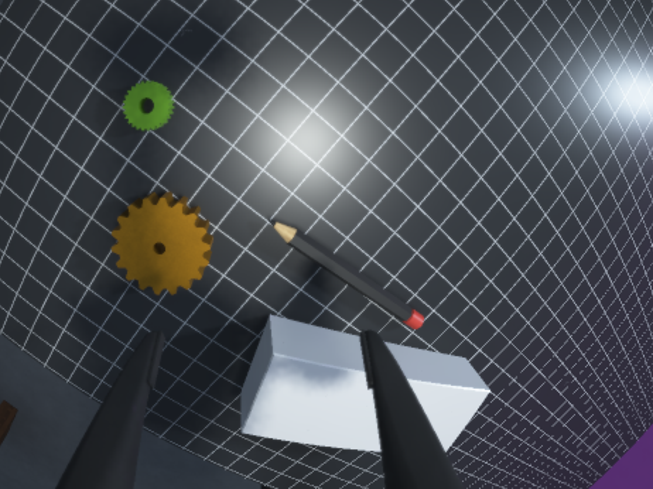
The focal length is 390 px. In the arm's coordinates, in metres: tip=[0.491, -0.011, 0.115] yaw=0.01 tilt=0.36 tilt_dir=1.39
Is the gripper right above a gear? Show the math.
Gear: at (167, 231)
Spot straight below the gripper: (258, 261)
Error right in the picture ≈ -0.045 m
Error up in the picture ≈ 0.023 m
Picture right, in the arm's axes = (cos(yaw), sin(yaw)) = (cos(0.01), sin(0.01)) = (1.000, 0.010)
Picture up, in the arm's axes = (-sin(yaw), cos(yaw)) = (-0.010, 1.000)
Move = error right · picture right + error up · picture up = -0.045 · (1.000, 0.010) + 0.023 · (-0.010, 1.000) = (-0.045, 0.023) m
New position = tip + move = (0.491, -0.011) + (-0.045, 0.023) = (0.446, 0.012) m
Length of the move = √((-0.045)² + 0.023²) = 0.051 m
Lined up (within 0.02 m)? 0.051 ≥ 0.02, so no
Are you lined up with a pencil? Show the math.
Pencil: at (348, 274)
Spot straight below the gripper: (258, 261)
Error right in the picture ≈ 0.047 m
Error up in the picture ≈ -0.005 m
Picture right, in the arm's axes = (cos(yaw), sin(yaw)) = (cos(0.01), sin(0.01)) = (1.000, 0.010)
Picture up, in the arm's axes = (-sin(yaw), cos(yaw)) = (-0.010, 1.000)
Move = error right · picture right + error up · picture up = 0.047 · (1.000, 0.010) + (-0.005) · (-0.010, 1.000) = (0.047, -0.005) m
New position = tip + move = (0.491, -0.011) + (0.047, -0.005) = (0.538, -0.016) m
Length of the move = √(0.047² + (-0.005)²) = 0.047 m
Lined up (within 0.02 m)? 0.047 ≥ 0.02, so no
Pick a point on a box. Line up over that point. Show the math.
Box: at (332, 395)
Spot straight below the gripper: (258, 261)
Error right in the picture ≈ 0.036 m
Error up in the picture ≈ -0.063 m
Picture right, in the arm's axes = (cos(yaw), sin(yaw)) = (cos(0.01), sin(0.01)) = (1.000, 0.010)
Picture up, in the arm's axes = (-sin(yaw), cos(yaw)) = (-0.010, 1.000)
Move = error right · picture right + error up · picture up = 0.036 · (1.000, 0.010) + (-0.063) · (-0.010, 1.000) = (0.037, -0.063) m
New position = tip + move = (0.491, -0.011) + (0.037, -0.063) = (0.528, -0.074) m
Length of the move = √(0.037² + (-0.063)²) = 0.073 m
Lined up before moving (within 0.02 m)? 0.073 ≥ 0.02, so no
